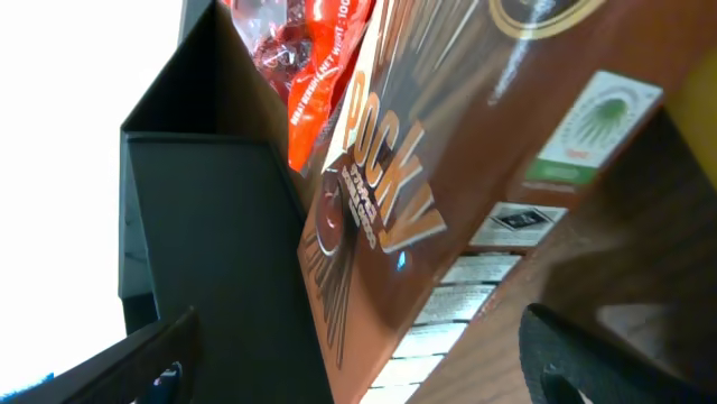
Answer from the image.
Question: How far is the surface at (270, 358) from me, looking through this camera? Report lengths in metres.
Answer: The camera is 0.146 metres from the surface at (270, 358).

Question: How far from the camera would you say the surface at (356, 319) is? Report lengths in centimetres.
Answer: Around 10.8 centimetres.

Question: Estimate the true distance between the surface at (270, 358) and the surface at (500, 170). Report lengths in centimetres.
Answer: They're about 12.4 centimetres apart.

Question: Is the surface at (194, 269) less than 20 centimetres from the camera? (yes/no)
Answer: Yes

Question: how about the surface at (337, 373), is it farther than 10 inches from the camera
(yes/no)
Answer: No

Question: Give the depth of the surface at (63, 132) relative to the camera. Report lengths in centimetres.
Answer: I'd estimate 48.4 centimetres.

